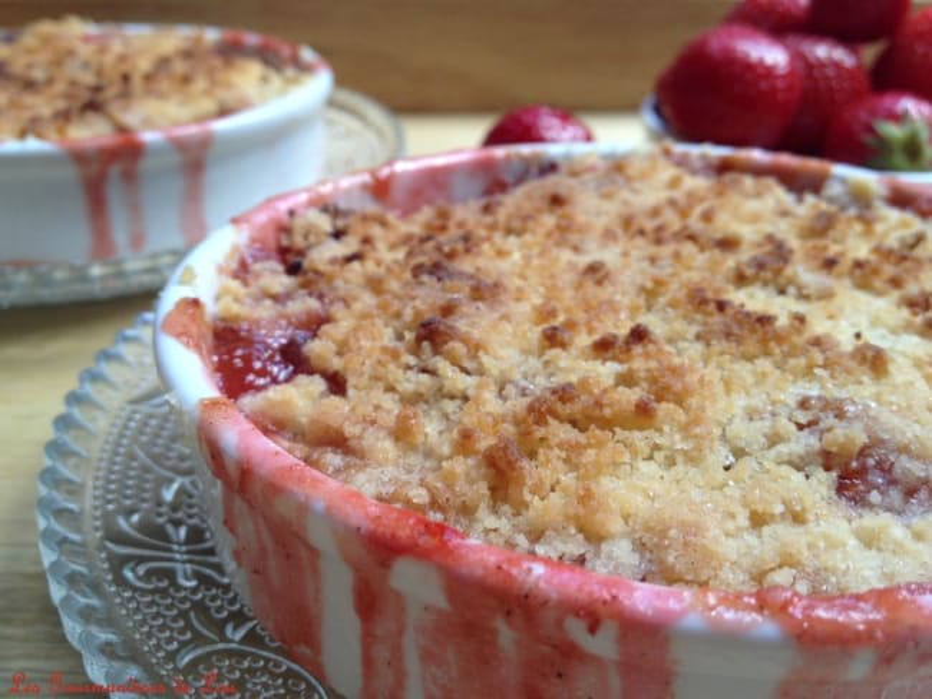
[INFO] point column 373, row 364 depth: 22.3 cm
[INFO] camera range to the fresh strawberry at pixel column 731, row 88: 36.3 cm
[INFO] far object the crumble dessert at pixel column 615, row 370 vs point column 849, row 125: point column 849, row 125
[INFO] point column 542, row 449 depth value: 20.5 cm
